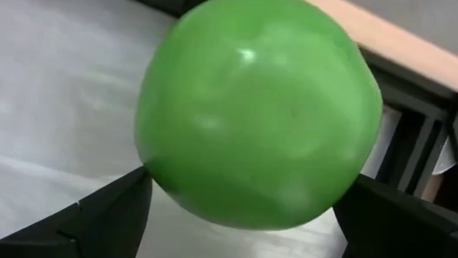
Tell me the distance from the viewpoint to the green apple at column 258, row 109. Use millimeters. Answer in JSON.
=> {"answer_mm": 73}
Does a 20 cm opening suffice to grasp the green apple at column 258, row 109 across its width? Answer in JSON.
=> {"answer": true}
